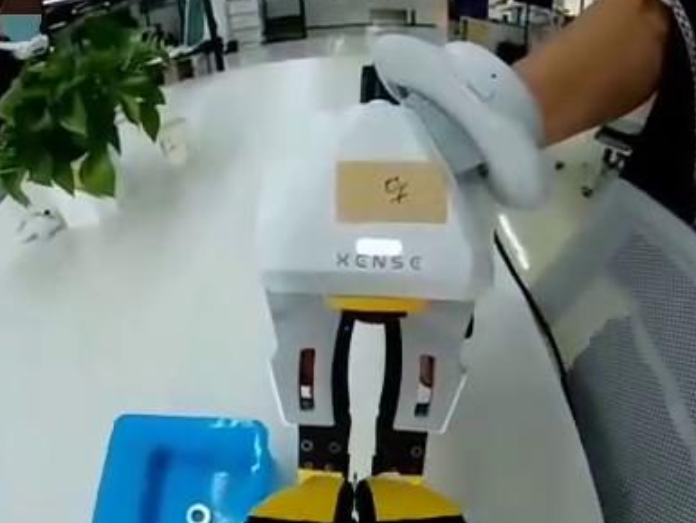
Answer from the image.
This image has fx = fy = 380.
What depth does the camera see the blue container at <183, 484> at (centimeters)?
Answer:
Maybe 25.4 cm.
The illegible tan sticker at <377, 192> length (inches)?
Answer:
Looks like 1.0 in.
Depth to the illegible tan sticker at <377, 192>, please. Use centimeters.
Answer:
Around 8.5 cm.
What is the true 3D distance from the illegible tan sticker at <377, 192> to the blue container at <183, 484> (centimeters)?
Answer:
It's about 27.3 cm.
